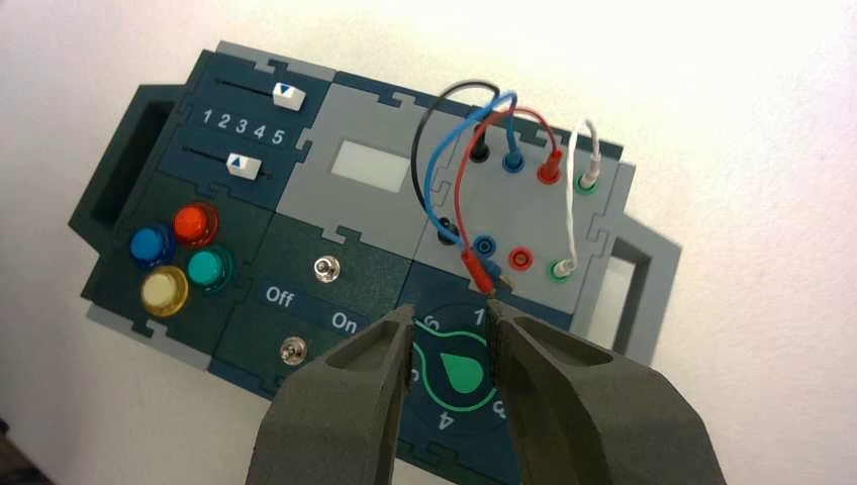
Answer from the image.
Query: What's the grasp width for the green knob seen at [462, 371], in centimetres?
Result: The green knob seen at [462, 371]: about 2.0 centimetres.
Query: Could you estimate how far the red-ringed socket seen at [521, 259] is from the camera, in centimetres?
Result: About 25.4 centimetres.
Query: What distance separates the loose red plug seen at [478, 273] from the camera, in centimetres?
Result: Estimated at 23.6 centimetres.
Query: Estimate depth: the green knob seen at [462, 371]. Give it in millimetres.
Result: The green knob seen at [462, 371] sits about 227 millimetres away.
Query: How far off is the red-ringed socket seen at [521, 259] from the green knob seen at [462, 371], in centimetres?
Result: About 7.5 centimetres.
